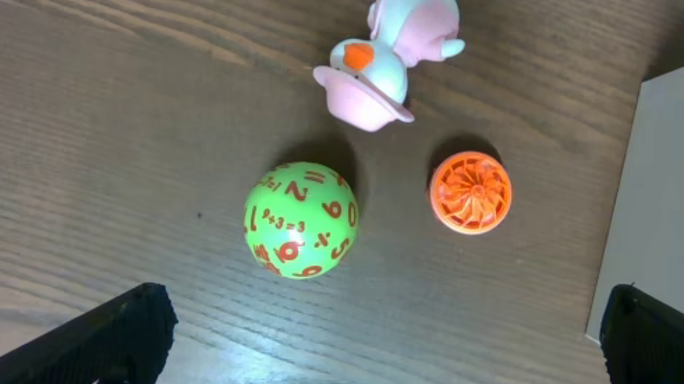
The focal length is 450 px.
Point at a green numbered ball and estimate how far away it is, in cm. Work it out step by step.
Pixel: (300, 217)
Opposite edges: (300, 163), (300, 277)
Size in pixels = 277 - 163 = 114 px
True size ≈ 6.1 cm
Distance = focal length × true size / size in pixels = 450 × 6.1 / 114 = 24.1 cm
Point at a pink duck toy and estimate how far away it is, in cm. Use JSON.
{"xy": [414, 11], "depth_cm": 26.7}
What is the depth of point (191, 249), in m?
0.288
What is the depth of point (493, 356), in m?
0.297
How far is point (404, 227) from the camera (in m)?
0.301
